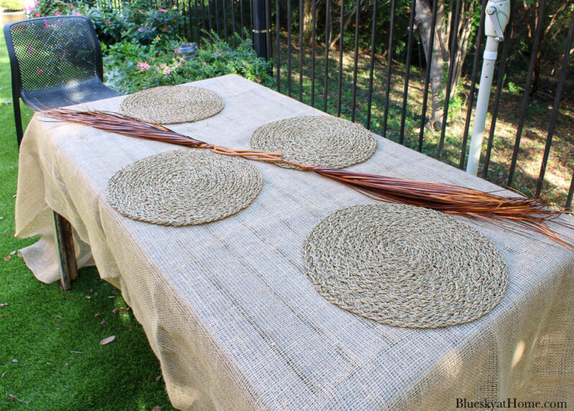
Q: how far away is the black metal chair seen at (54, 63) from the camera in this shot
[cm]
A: 355.8 cm
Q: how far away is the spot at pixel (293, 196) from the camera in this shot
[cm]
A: 214.4 cm
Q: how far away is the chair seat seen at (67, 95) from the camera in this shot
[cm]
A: 351.5 cm
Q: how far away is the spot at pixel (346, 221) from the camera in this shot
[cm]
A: 203.1 cm
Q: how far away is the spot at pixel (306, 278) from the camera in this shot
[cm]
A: 189.4 cm
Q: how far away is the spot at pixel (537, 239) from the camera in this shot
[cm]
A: 197.4 cm
